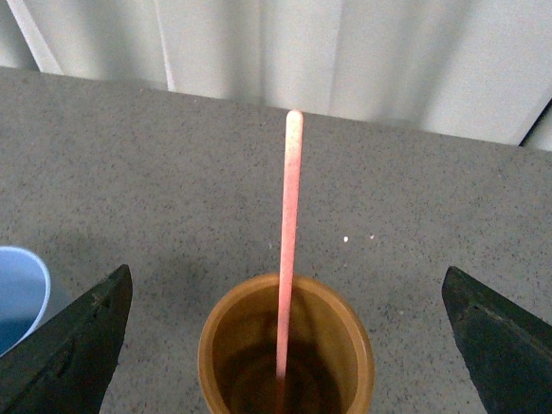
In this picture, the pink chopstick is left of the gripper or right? right
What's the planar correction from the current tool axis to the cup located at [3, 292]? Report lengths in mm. left 177; down 120
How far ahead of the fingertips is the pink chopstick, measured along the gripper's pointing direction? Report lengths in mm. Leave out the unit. 74
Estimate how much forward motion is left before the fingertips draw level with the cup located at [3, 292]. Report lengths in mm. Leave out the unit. 111
